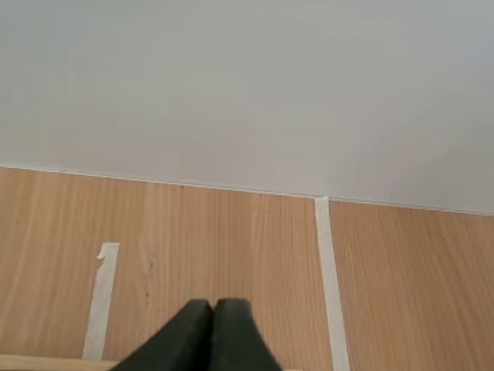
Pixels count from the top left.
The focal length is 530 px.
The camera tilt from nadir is 38°.
